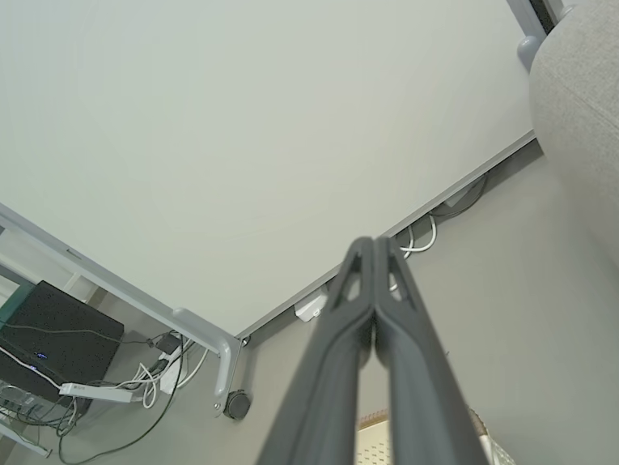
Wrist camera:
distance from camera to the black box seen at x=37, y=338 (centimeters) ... 180
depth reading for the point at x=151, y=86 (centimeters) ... 70
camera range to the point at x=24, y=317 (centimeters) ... 182
